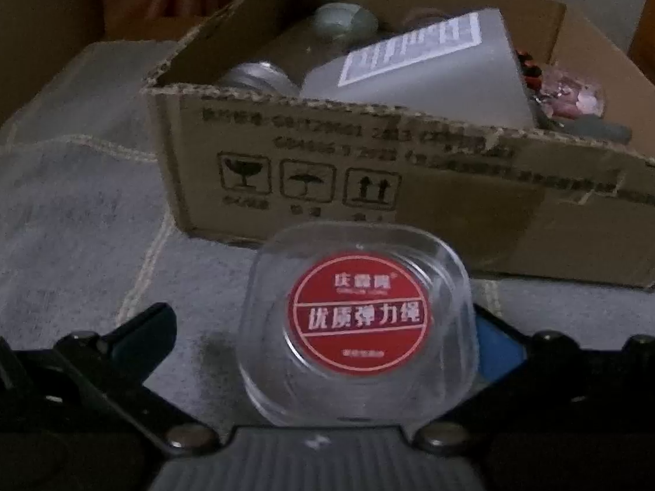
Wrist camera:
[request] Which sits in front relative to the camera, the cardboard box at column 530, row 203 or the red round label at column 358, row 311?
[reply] The red round label
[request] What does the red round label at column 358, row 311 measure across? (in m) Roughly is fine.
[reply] 0.04 m
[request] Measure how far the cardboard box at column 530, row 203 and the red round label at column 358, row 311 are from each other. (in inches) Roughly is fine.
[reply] 3 in
